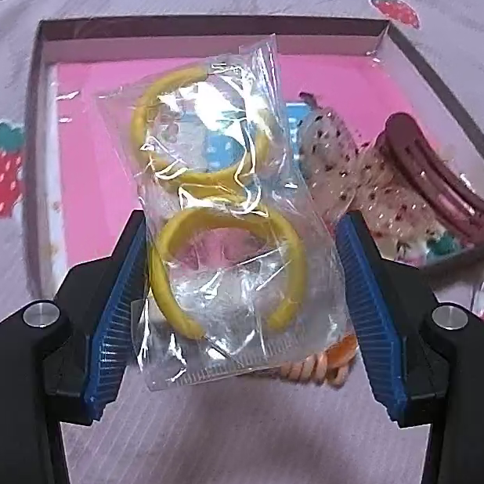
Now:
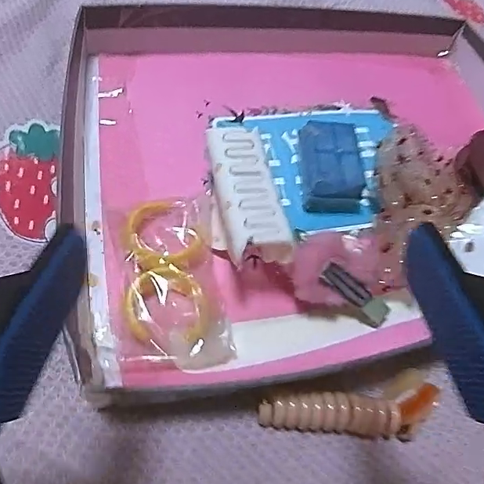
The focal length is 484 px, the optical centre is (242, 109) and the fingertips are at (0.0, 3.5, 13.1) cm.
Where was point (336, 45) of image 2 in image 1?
[270, 47]
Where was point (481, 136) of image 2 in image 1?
[397, 117]
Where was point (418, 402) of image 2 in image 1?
[343, 354]
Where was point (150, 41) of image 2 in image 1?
[102, 49]
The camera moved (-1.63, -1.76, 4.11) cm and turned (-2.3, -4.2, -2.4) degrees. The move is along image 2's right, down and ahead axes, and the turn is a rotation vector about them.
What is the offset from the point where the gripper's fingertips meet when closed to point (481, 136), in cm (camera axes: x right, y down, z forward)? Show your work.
Same point in image 1: (397, 117)
Lens distortion: too large to triangulate
Estimated depth ≈ 25.2 cm
Right of the camera ≈ 13.6 cm
Down from the camera ≈ 1.6 cm
Offset = (right, down, depth) - fingertips = (13.6, 1.6, 25.2) - (0.0, 3.5, 13.1) = (13.6, -1.9, 12.1) cm
Between the fingers? no
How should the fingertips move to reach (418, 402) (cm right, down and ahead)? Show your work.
Same point in image 1: (343, 354)
Lens distortion: too large to triangulate
Estimated depth ≈ 17.4 cm
Right of the camera ≈ 7.7 cm
Down from the camera ≈ 12.9 cm
Offset = (right, down, depth) - fingertips = (7.7, 12.9, 17.4) - (0.0, 3.5, 13.1) = (7.7, 9.4, 4.3) cm
Between the fingers? no
